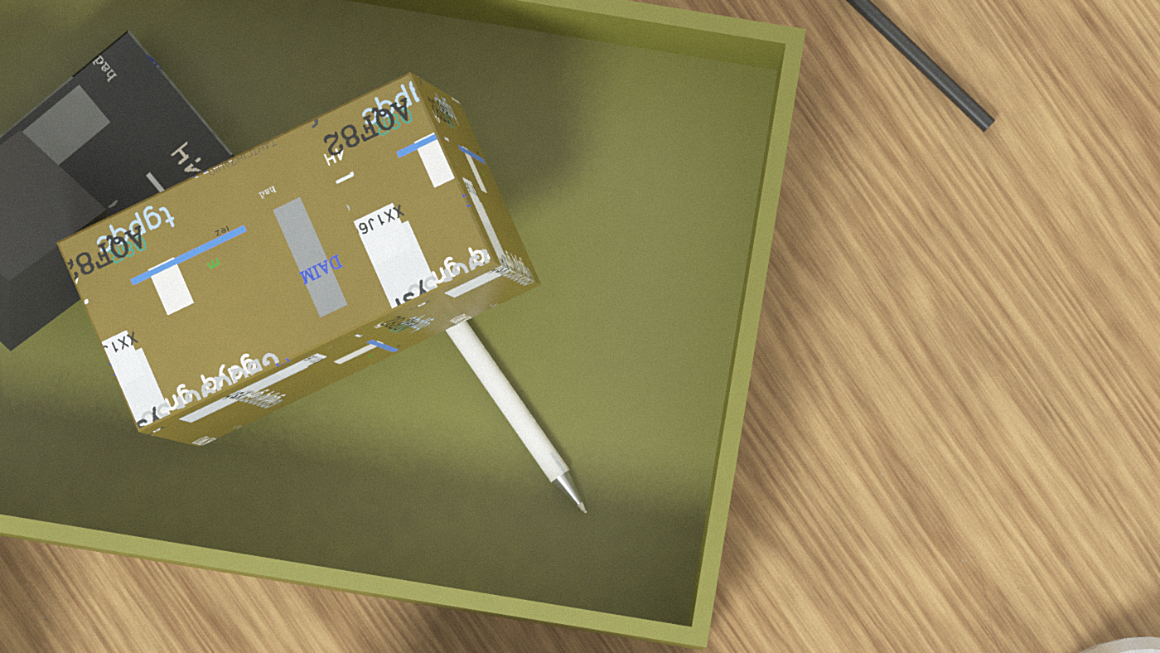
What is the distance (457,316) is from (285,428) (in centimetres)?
9.1

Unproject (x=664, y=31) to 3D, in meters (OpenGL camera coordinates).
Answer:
(0.027, 0.095, -1.757)

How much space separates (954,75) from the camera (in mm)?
1814

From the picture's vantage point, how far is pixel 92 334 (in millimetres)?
1805

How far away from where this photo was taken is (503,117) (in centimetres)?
181.0

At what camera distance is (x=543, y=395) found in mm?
1803

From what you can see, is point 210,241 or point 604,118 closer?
point 210,241

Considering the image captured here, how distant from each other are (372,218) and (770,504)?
0.20 m

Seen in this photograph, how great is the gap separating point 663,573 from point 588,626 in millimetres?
78

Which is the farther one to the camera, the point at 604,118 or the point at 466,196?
the point at 604,118

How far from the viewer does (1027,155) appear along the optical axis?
1.81 metres

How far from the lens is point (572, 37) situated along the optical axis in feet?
5.95

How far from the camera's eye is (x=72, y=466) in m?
1.80

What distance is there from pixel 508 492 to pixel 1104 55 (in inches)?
9.71

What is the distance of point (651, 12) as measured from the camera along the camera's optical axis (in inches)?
68.50

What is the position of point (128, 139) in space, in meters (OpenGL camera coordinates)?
(-0.148, 0.061, -1.782)
